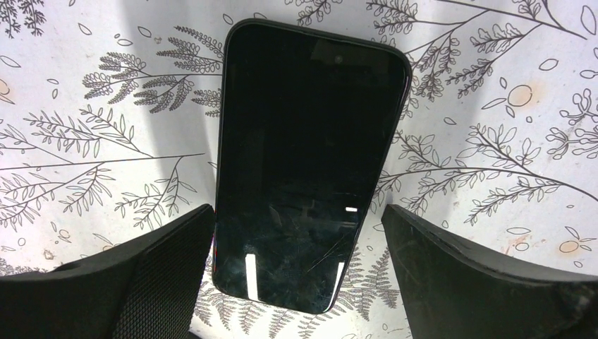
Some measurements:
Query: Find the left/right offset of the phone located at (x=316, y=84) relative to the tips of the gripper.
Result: About 0.7cm to the right.
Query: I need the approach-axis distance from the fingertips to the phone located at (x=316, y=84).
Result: About 2.2cm along the axis.
